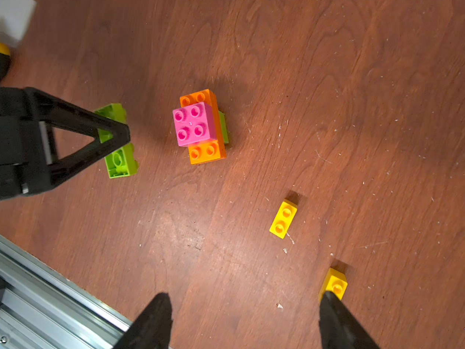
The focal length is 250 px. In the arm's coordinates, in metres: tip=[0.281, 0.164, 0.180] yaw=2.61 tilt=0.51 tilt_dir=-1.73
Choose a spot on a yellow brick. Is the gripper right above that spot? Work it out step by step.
Yellow brick: pixel (287, 212)
Spot straight below the gripper: (278, 223)
Offset right in the image: about 0.008 m
Offset up in the image: about 0.010 m
Image right, in the arm's axes = (cos(yaw), sin(yaw)) = (cos(2.61), sin(2.61)) = (-0.862, 0.507)
Image up, in the arm's axes = (-sin(yaw), cos(yaw)) = (-0.507, -0.862)
Move = offset right * image right + offset up * image up = 0.008 * (-0.862, 0.507) + 0.010 * (-0.507, -0.862) = (-0.012, -0.005) m
Goal = tip + move = (0.281, 0.164) + (-0.012, -0.005) = (0.269, 0.159) m
Distance to move = sqrt((-0.012)^2 + (-0.005)^2) = 0.013 m
Lined up (within 0.02 m)? 0.013 < 0.02, so yes
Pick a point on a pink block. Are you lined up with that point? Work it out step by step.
Pink block: pixel (193, 118)
Spot straight below the gripper: (278, 223)
Offset right in the image: about -0.074 m
Offset up in the image: about 0.090 m
Image right, in the arm's axes = (cos(yaw), sin(yaw)) = (cos(2.61), sin(2.61)) = (-0.862, 0.507)
Image up, in the arm's axes = (-sin(yaw), cos(yaw)) = (-0.507, -0.862)
Move = offset right * image right + offset up * image up = -0.074 * (-0.862, 0.507) + 0.090 * (-0.507, -0.862) = (0.018, -0.115) m
Goal = tip + move = (0.281, 0.164) + (0.018, -0.115) = (0.299, 0.049) m
Distance to move = sqrt(0.018^2 + (-0.115)^2) = 0.116 m
Lined up (within 0.02 m)? 0.116 >= 0.02, so no
